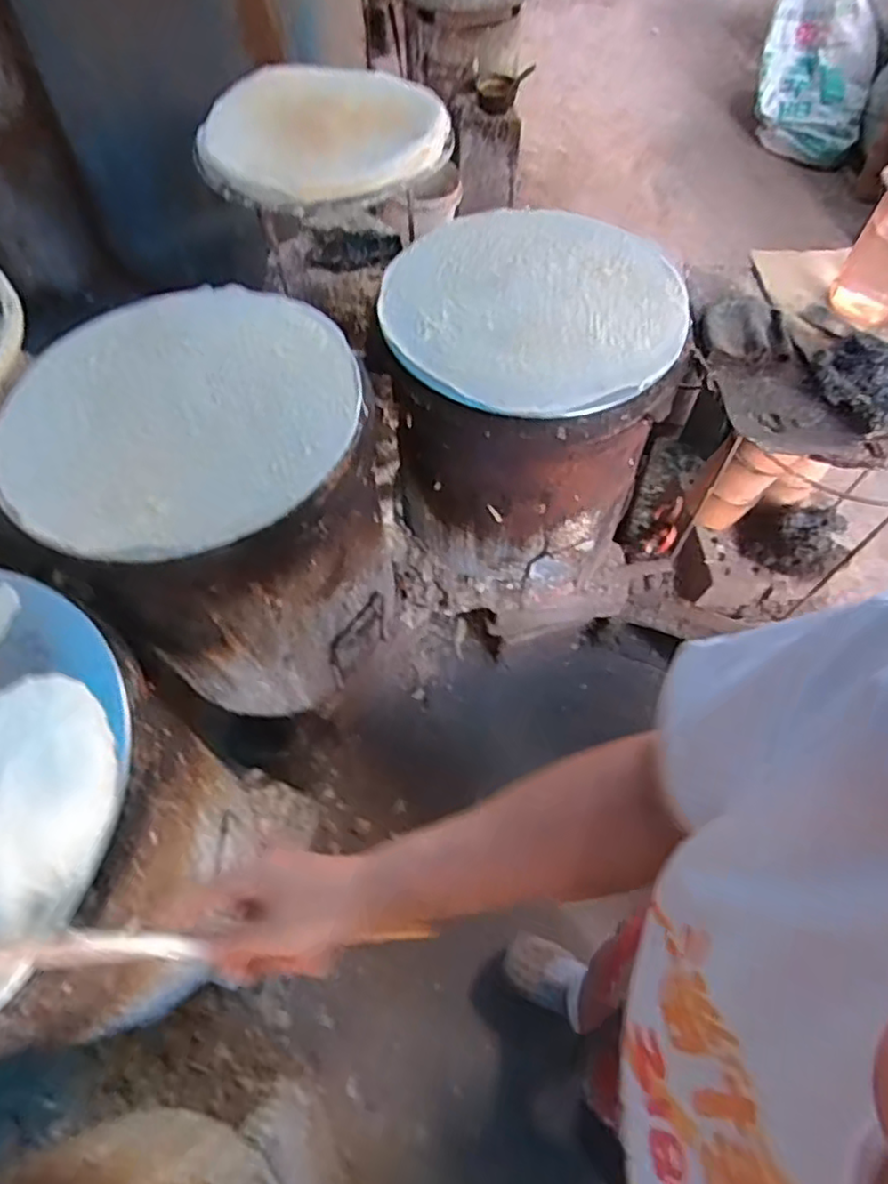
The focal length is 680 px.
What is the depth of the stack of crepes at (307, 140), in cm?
105.3
